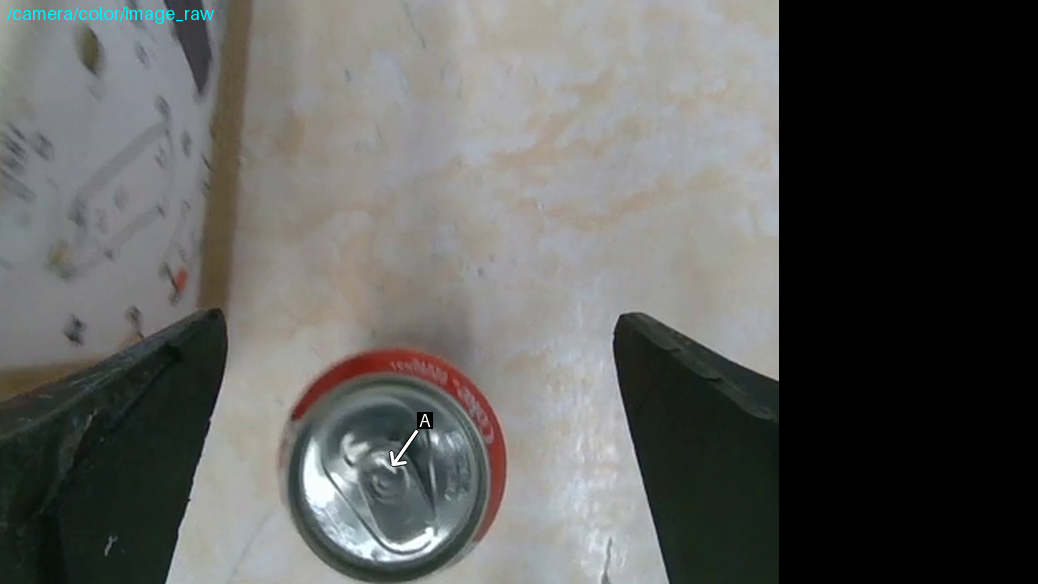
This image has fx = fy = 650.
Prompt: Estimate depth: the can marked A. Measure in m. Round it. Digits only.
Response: 0.17

